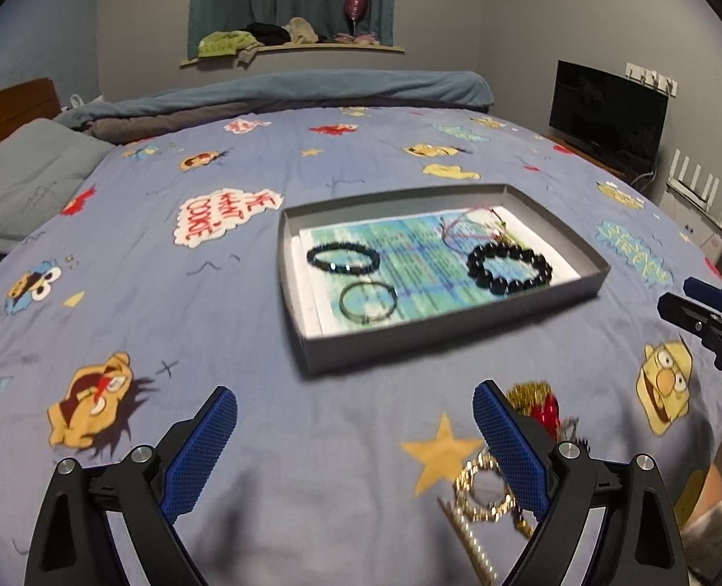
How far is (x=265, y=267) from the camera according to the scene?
285 millimetres

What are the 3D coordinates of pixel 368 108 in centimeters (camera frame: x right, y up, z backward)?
(3.1, 67.3, -98.6)

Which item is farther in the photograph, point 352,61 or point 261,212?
point 352,61

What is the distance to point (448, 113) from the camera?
96.9 cm

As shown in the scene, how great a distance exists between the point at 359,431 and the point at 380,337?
5.9 cm

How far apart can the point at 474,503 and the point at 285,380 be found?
142mm

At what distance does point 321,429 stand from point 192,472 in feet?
0.351

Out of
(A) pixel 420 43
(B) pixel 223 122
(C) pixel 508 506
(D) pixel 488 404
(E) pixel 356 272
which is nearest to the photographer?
(D) pixel 488 404

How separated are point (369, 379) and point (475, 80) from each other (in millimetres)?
1383

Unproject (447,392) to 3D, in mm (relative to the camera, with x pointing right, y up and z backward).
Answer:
(56, -64, -187)

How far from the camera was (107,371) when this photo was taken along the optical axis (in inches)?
7.21

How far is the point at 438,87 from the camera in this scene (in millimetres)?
1036

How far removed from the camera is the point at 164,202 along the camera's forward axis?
1.331 ft

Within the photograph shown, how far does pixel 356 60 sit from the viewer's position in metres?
1.818

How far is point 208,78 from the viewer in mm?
1574

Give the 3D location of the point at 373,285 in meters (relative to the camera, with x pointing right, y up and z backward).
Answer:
(0.011, 0.006, -0.266)

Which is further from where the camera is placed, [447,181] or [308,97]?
[308,97]

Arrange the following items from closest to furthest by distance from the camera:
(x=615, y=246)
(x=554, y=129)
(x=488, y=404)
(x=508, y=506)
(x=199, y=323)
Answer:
(x=488, y=404) < (x=508, y=506) < (x=199, y=323) < (x=615, y=246) < (x=554, y=129)

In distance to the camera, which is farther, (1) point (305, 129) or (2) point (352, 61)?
(2) point (352, 61)

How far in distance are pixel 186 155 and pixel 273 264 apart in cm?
54.2

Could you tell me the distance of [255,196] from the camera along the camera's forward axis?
15.98 inches

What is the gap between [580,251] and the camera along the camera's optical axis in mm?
268

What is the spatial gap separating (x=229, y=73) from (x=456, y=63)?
1.749m
